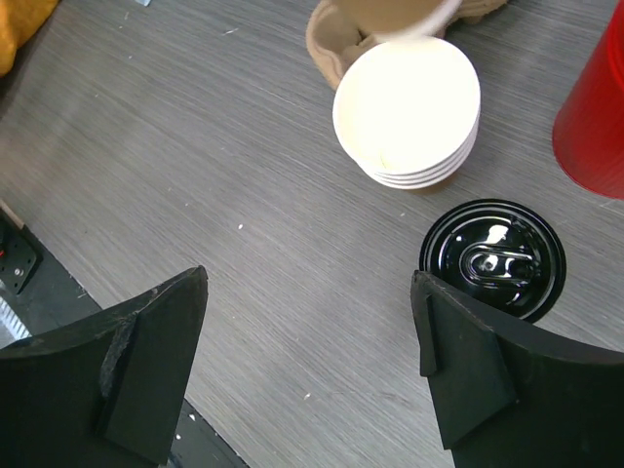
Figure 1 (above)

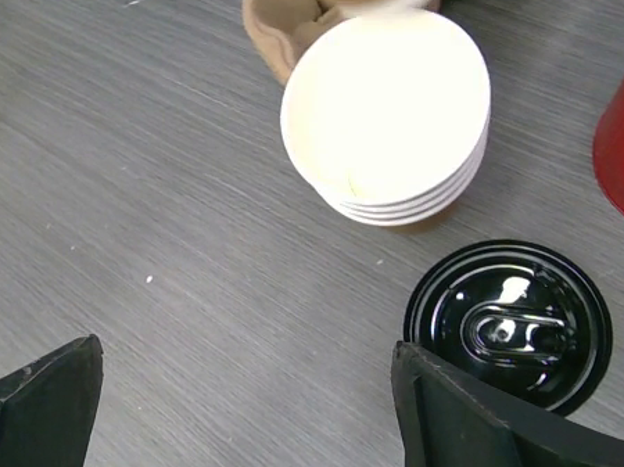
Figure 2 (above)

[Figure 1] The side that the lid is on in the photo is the right.
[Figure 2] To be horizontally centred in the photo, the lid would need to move left.
